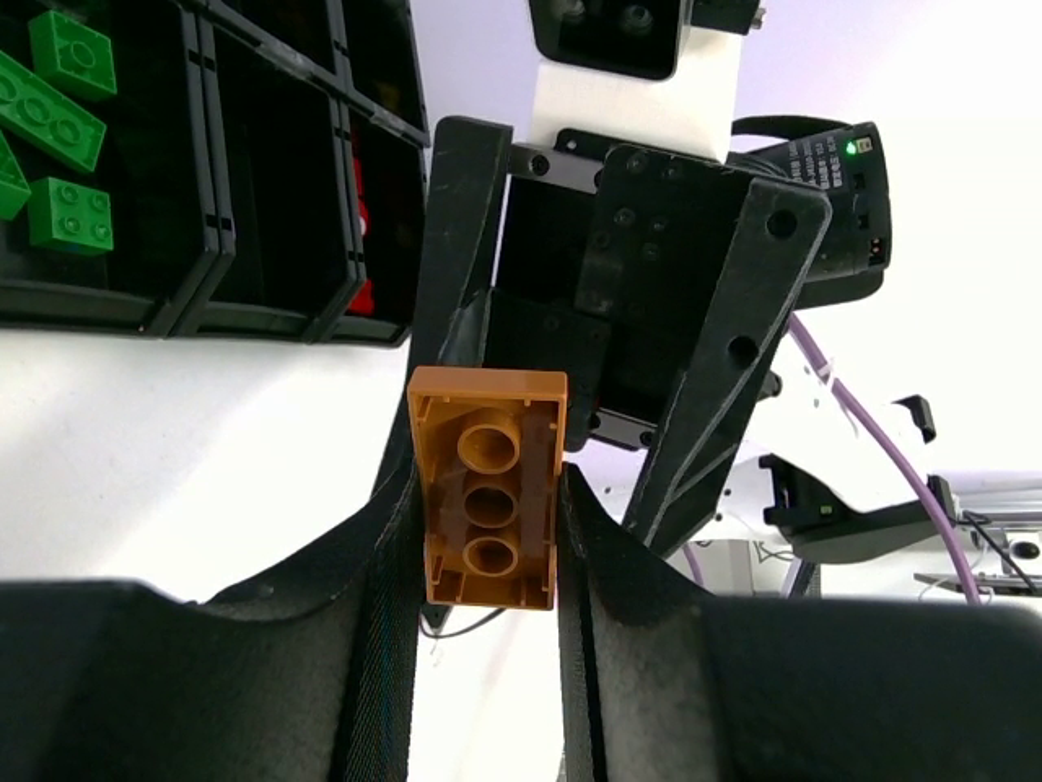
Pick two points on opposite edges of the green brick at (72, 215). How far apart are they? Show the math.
Actual size ≈ 3.4 cm
Opposite edges: (66, 252), (77, 186)
Apparent size = √((77 - 66)² + (252 - 186)²) = 67 px
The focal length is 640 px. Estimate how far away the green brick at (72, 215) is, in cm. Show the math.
Depth = focal length · actual size / apparent size = 640 · 3.4 / 67 = 32.5 cm
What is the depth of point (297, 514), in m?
0.482
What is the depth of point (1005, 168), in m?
0.627
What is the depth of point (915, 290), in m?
0.708
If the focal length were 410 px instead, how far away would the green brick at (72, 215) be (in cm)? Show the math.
Depth = focal length · actual size / apparent size = 410 · 3.4 / 67 = 20.8 cm
